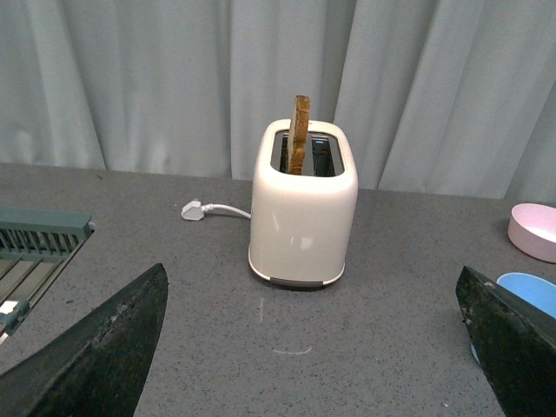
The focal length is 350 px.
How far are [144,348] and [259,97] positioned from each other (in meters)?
0.592

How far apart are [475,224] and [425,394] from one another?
38.3cm

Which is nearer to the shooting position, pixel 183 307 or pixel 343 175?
pixel 343 175

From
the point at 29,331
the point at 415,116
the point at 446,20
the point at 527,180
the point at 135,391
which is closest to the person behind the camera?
the point at 135,391

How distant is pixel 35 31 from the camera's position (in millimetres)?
580

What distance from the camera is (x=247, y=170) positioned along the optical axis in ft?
2.332

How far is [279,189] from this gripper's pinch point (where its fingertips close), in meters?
0.292

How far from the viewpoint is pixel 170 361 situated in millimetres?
374

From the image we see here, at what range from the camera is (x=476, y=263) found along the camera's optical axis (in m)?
0.539

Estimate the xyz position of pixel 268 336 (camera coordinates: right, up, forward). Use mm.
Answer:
(-10, -145, 408)

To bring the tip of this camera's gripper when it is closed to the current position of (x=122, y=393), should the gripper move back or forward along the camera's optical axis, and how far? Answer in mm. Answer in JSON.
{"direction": "back", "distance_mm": 25}

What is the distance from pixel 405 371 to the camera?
1.248 feet

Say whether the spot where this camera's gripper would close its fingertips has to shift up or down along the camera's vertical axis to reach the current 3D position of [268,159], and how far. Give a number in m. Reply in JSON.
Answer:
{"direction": "up", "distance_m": 0.084}

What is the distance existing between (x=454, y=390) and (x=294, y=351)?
17.4cm

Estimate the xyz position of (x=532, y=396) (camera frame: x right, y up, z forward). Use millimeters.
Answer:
(55, -39, 74)

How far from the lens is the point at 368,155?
677 mm

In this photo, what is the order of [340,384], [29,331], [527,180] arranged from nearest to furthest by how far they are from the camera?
[340,384], [29,331], [527,180]

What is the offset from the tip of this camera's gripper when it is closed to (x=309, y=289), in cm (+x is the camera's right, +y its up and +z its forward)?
(3.4, -8.5, 37.1)

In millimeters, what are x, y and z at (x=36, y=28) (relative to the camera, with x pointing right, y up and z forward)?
(-403, 311, 577)

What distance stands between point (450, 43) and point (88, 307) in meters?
0.651

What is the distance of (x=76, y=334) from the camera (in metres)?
0.069

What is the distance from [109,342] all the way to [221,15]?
24.09 inches

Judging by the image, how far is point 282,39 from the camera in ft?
1.855

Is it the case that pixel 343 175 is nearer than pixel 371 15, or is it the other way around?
pixel 343 175

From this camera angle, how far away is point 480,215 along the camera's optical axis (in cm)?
65.9

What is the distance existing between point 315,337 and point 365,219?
28.0 centimetres

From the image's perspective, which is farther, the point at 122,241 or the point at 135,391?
the point at 122,241
